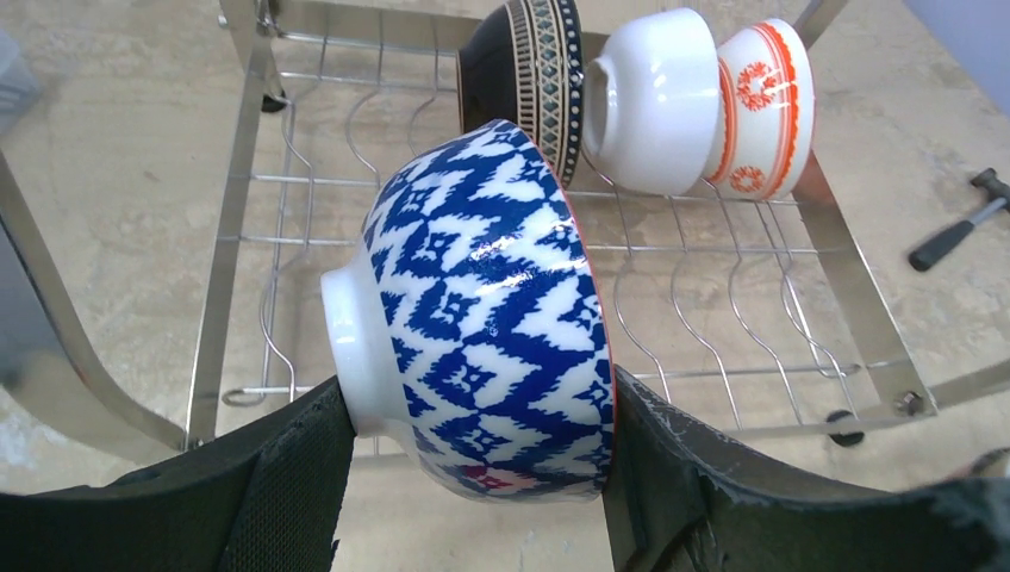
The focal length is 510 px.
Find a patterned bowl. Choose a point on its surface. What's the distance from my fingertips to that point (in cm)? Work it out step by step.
Where the fingertips would meet: at (485, 377), depth: about 14.8 cm
Patterned bowl: at (461, 300), depth: about 10.6 cm
Ahead = object depth - fingertip depth = 10.6 - 14.8 = -4.2 cm
Right of the fingertips: about -0.3 cm
Down from the fingertips: about -2.3 cm
Straight-line distance = sqrt(ahead^2 + right^2 + down^2) = sqrt((-4.2)^2 + (-0.3)^2 + (-2.3)^2) = 4.8 cm
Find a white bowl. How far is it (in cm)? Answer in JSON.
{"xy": [650, 89], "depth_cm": 27.6}
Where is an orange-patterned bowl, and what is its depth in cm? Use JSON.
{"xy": [759, 154], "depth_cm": 30.0}
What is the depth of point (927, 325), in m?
0.396
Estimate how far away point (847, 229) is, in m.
0.319
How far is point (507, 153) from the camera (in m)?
0.116
